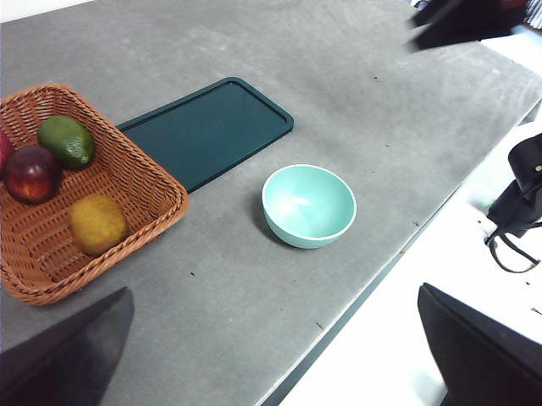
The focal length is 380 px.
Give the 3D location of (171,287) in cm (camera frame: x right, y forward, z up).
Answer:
(-12.0, 43.7, -9.5)

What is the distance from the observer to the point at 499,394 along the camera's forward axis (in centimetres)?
8.4

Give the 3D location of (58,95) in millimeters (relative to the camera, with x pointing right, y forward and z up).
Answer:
(-297, 526, 147)

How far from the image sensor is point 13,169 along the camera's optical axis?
43.0 cm

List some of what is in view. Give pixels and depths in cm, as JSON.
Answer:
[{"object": "flat dark green tray", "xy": [207, 127], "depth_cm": 61.0}, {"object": "empty bowl", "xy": [309, 205], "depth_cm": 53.1}, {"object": "bench", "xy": [339, 76], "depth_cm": 75.9}, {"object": "brown wicker basket", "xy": [127, 182], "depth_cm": 49.1}, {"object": "yellow-brown fruit", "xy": [97, 223], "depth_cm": 41.2}, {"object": "desk", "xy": [254, 279], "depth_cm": 45.9}]

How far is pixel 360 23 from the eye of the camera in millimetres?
913

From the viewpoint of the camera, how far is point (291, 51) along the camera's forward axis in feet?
2.60

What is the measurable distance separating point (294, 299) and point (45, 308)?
266 mm

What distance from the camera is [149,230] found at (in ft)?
1.33

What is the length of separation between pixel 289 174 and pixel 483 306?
0.30 meters

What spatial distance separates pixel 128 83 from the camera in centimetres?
65.1

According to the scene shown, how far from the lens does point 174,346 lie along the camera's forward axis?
39.8cm

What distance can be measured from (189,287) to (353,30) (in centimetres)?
71.7

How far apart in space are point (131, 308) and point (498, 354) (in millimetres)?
102

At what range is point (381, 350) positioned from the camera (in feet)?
1.42

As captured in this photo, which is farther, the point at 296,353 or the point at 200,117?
the point at 200,117

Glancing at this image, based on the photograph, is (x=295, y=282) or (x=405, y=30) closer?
(x=295, y=282)
